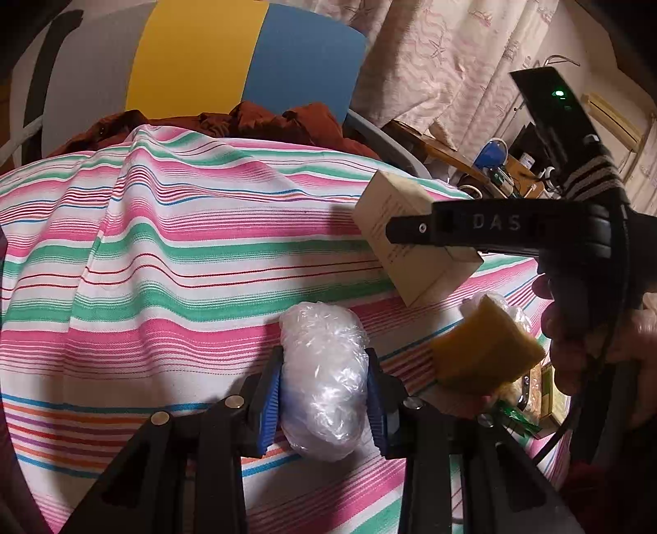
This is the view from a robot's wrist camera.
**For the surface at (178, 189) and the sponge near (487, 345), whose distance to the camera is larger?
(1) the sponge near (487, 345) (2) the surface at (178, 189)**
(2) the surface at (178, 189)

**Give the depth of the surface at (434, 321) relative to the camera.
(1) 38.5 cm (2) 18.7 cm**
(2) 18.7 cm

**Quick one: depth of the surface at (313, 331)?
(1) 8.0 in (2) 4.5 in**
(2) 4.5 in

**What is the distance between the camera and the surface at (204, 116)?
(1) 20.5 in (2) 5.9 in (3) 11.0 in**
(1) 20.5 in

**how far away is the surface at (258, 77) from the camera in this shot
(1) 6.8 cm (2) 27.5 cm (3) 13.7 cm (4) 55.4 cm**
(4) 55.4 cm

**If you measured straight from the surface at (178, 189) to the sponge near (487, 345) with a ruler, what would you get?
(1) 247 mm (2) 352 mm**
(1) 247 mm

